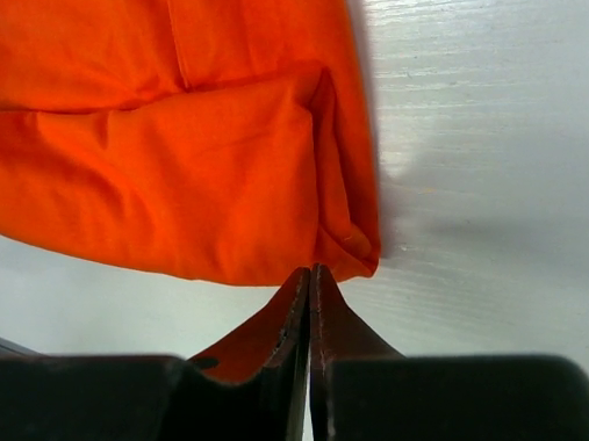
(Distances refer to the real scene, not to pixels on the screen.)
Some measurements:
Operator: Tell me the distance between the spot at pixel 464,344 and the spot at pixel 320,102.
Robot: 109 mm
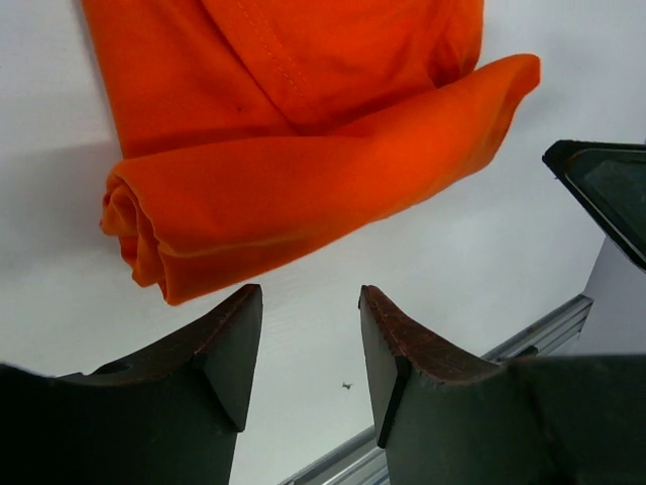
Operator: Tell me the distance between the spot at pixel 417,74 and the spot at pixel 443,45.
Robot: 24 mm
